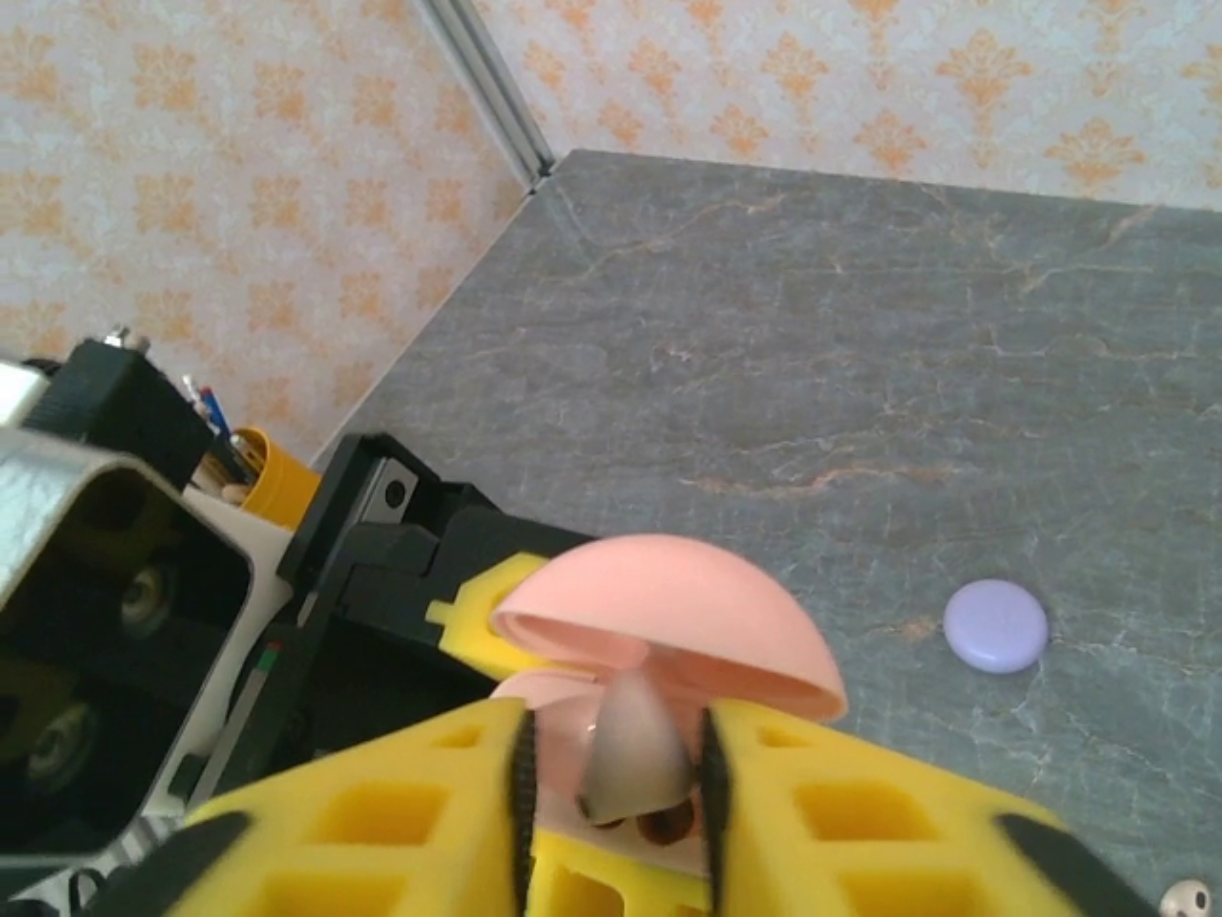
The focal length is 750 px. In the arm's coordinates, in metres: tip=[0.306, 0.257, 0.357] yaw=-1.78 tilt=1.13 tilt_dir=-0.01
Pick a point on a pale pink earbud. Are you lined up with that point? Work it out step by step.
Pale pink earbud: at (631, 747)
Spot straight below the gripper: (621, 733)
Gap right in the image ≈ 0.001 m
Gap up in the image ≈ -0.002 m
Image right, in the arm's axes = (cos(yaw), sin(yaw)) = (cos(-1.78), sin(-1.78)) = (-0.208, -0.978)
Image up, in the arm's axes = (-sin(yaw), cos(yaw)) = (0.978, -0.208)
Move = gap right × image right + gap up × image up = 0.001 × (-0.208, -0.978) + (-0.002) × (0.978, -0.208) = (-0.002, -0.001) m
Goal = tip + move = (0.306, 0.257) + (-0.002, -0.001) = (0.304, 0.256) m
Distance to move = √((-0.002)² + (-0.001)²) = 0.002 m
Lined up (within 0.02 m)? 0.002 < 0.02, so yes
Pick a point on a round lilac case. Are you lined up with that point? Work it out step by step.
Round lilac case: at (997, 623)
Spot straight below the gripper: (621, 733)
Gap right in the image ≈ 0.077 m
Gap up in the image ≈ 0.131 m
Image right, in the arm's axes = (cos(yaw), sin(yaw)) = (cos(-1.78), sin(-1.78)) = (-0.208, -0.978)
Image up, in the arm's axes = (-sin(yaw), cos(yaw)) = (0.978, -0.208)
Move = gap right × image right + gap up × image up = 0.077 × (-0.208, -0.978) + 0.131 × (0.978, -0.208) = (0.112, -0.103) m
Goal = tip + move = (0.306, 0.257) + (0.112, -0.103) = (0.418, 0.154) m
Distance to move = √(0.112² + (-0.103)²) = 0.152 m
Lined up (within 0.02 m)? 0.152 ≥ 0.02, so no
